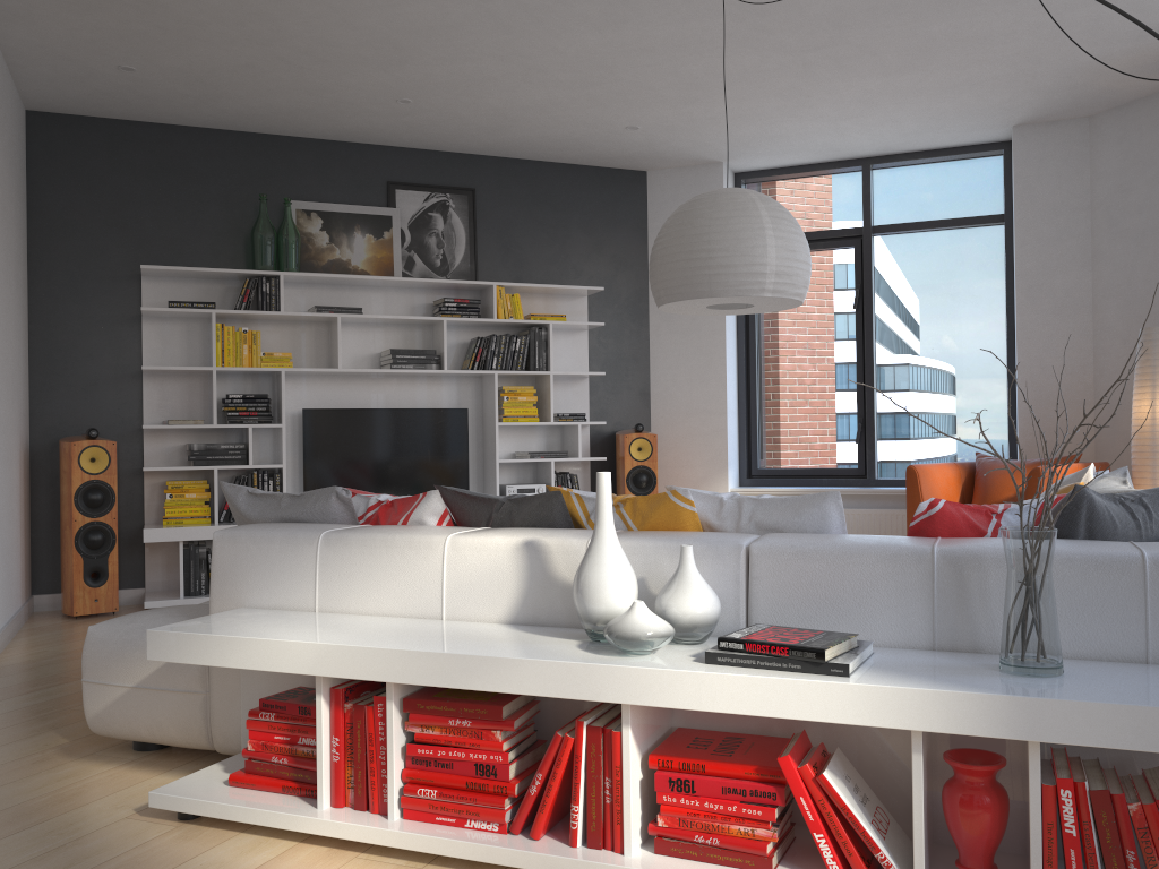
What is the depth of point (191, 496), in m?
6.170
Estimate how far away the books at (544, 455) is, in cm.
705.6
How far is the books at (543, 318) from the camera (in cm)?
705.7
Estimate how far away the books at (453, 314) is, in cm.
683.4
